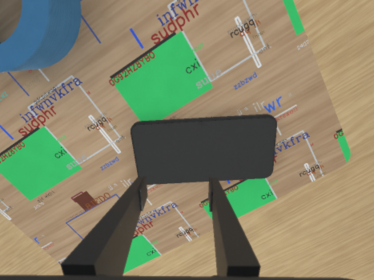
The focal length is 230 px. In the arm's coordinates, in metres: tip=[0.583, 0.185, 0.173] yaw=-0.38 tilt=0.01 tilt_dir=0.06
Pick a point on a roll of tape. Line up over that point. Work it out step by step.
Roll of tape: pixel (34, 31)
Where the gripper would land: (183, 140)
Offset right in the picture ≈ -0.098 m
Offset up in the picture ≈ 0.091 m
Picture right, in the arm's axes = (cos(yaw), sin(yaw)) = (cos(-0.38), sin(-0.38)) = (0.929, -0.371)
Picture up, in the arm's axes = (-sin(yaw), cos(yaw)) = (0.371, 0.929)
Move = offset right × picture right + offset up × picture up = -0.098 × (0.929, -0.371) + 0.091 × (0.371, 0.929) = (-0.057, 0.121) m
Target = tip + move = (0.583, 0.185) + (-0.057, 0.121) = (0.526, 0.306) m
Length of the move = √((-0.057)² + 0.121²) = 0.134 m
Lined up already (within 0.02 m)? 0.134 ≥ 0.02, so no
